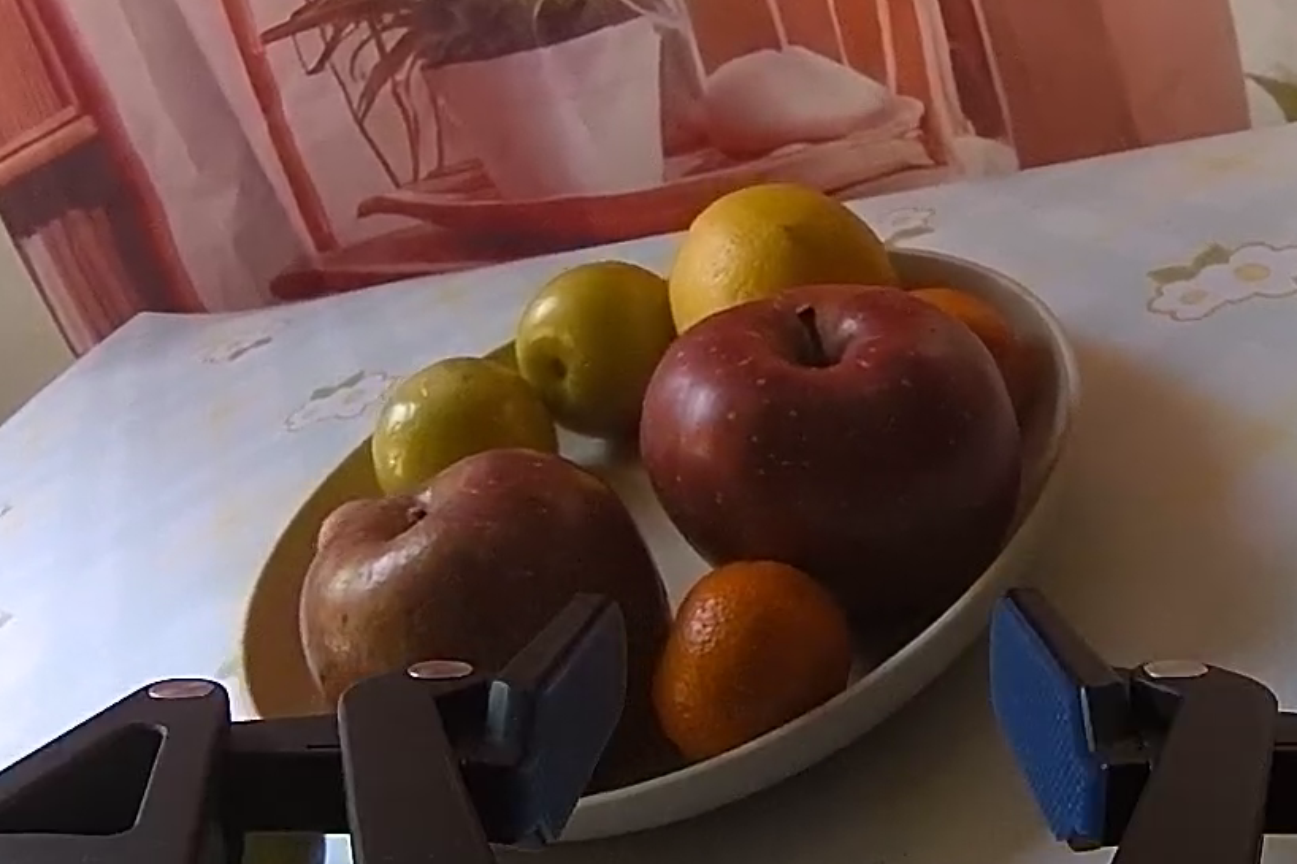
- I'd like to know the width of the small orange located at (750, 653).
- about 33 mm
